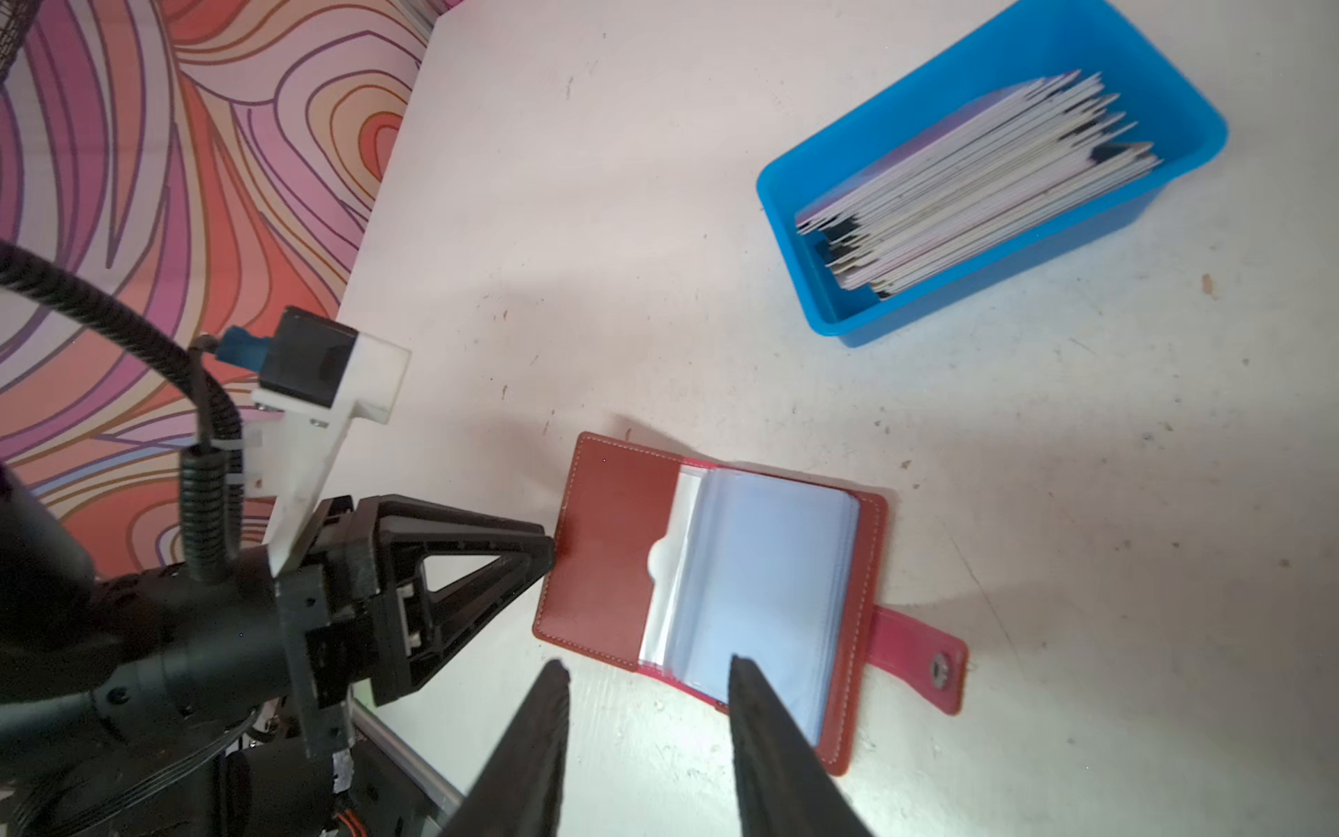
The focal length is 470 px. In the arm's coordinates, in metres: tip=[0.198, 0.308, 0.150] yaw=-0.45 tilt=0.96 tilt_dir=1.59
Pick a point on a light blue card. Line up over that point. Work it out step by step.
Light blue card: at (768, 579)
Where the gripper would land: (804, 639)
Offset right in the image ≈ -0.013 m
Offset up in the image ≈ 0.022 m
Image right, in the arm's axes = (cos(yaw), sin(yaw)) = (cos(-0.45), sin(-0.45)) = (0.900, -0.435)
Image up, in the arm's axes = (-sin(yaw), cos(yaw)) = (0.435, 0.900)
Move = offset right * image right + offset up * image up = -0.013 * (0.900, -0.435) + 0.022 * (0.435, 0.900) = (-0.002, 0.025) m
New position = tip + move = (0.198, 0.308) + (-0.002, 0.025) = (0.196, 0.333) m
Distance to move = sqrt((-0.002)^2 + 0.025^2) = 0.025 m
Lined up before moving (within 0.02 m)? 0.025 >= 0.02, so no
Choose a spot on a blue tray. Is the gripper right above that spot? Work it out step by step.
Blue tray: at (797, 239)
Where the gripper would land: (804, 639)
Offset right in the image ≈ 0.025 m
Offset up in the image ≈ 0.161 m
Image right, in the arm's axes = (cos(yaw), sin(yaw)) = (cos(-0.45), sin(-0.45)) = (0.900, -0.435)
Image up, in the arm's axes = (-sin(yaw), cos(yaw)) = (0.435, 0.900)
Move = offset right * image right + offset up * image up = 0.025 * (0.900, -0.435) + 0.161 * (0.435, 0.900) = (0.093, 0.134) m
New position = tip + move = (0.198, 0.308) + (0.093, 0.134) = (0.291, 0.442) m
Distance to move = sqrt(0.093^2 + 0.134^2) = 0.163 m
Lined up (within 0.02 m)? 0.163 >= 0.02, so no
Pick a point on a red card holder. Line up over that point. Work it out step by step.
Red card holder: at (616, 536)
Where the gripper would land: (804, 639)
Offset right in the image ≈ -0.085 m
Offset up in the image ≈ 0.043 m
Image right, in the arm's axes = (cos(yaw), sin(yaw)) = (cos(-0.45), sin(-0.45)) = (0.900, -0.435)
Image up, in the arm's axes = (-sin(yaw), cos(yaw)) = (0.435, 0.900)
Move = offset right * image right + offset up * image up = -0.085 * (0.900, -0.435) + 0.043 * (0.435, 0.900) = (-0.058, 0.076) m
New position = tip + move = (0.198, 0.308) + (-0.058, 0.076) = (0.140, 0.384) m
Distance to move = sqrt((-0.058)^2 + 0.076^2) = 0.096 m
Lined up before moving (within 0.02 m)? 0.096 >= 0.02, so no
